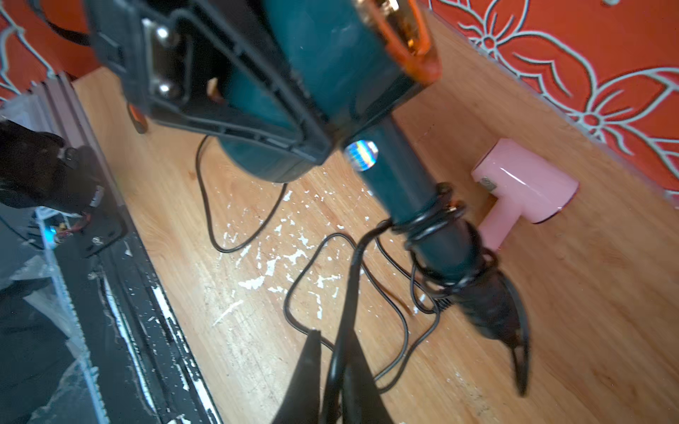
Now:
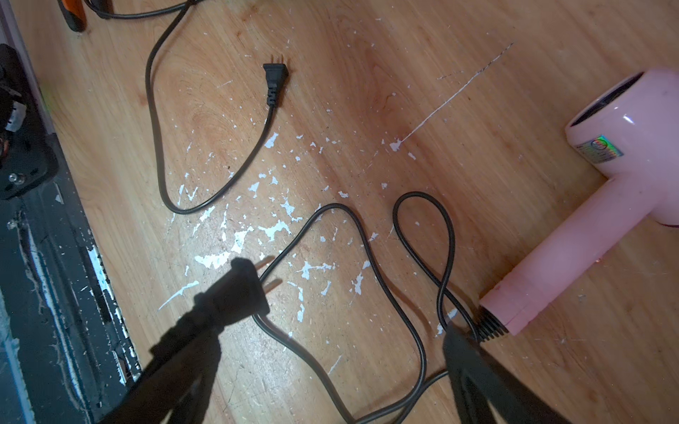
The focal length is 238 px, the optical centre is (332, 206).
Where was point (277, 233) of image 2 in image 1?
[297, 258]
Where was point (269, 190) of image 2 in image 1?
[289, 229]
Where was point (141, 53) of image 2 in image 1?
[190, 145]
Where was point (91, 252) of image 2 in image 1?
[156, 290]
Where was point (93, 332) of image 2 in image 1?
[160, 352]
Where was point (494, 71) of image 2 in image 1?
[425, 141]
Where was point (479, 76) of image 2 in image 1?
[417, 145]
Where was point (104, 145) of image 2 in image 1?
[164, 210]
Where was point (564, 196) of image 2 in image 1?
[479, 213]
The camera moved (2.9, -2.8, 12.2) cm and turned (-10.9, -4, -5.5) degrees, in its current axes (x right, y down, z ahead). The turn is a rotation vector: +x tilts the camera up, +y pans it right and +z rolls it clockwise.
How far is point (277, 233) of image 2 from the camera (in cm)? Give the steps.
Match in image 1: (297, 258)
Lens distortion: small
With the camera's turn undone = (297, 258) rotated by (10.9, 4, 5.5) degrees = (312, 209)
Disparity in x = 312 - 277 = 35 px
Pixels from centre = 312 - 332 = -20 px
Depth = (focal length * move right - pixels from centre * move ahead) / disparity = (238 * 2.9 - (-20) * 12.2) / 35 = (690.2 - (-244)) / 35 = 934.2 / 35 = 26.7 cm
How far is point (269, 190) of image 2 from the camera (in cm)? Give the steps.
Match in image 1: (289, 229)
Lens distortion: small
With the camera's turn undone = (289, 229) rotated by (10.9, 4, 5.5) degrees = (306, 180)
Disparity in x = 306 - 269 = 37 px
Pixels from centre = 306 - 332 = -26 px
Depth = (focal length * move right - pixels from centre * move ahead) / disparity = (238 * 2.9 - (-26) * 12.2) / 37 = (690.2 - (-317.2)) / 37 = 1007.4 / 37 = 27.2 cm
